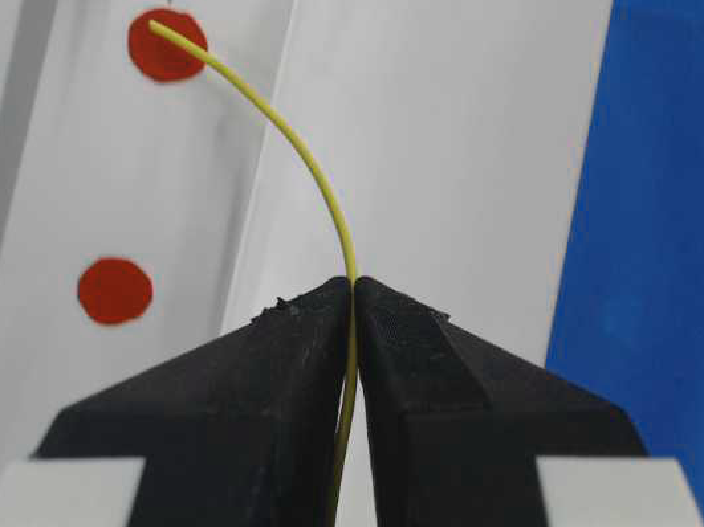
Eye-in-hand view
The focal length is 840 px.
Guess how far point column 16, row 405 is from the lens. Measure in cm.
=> 19.3
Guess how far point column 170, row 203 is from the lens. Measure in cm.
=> 19.7
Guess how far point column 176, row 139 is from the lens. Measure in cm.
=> 19.7
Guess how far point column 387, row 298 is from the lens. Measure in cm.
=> 13.9
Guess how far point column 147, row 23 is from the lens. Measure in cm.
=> 19.5
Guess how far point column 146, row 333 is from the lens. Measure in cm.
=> 19.7
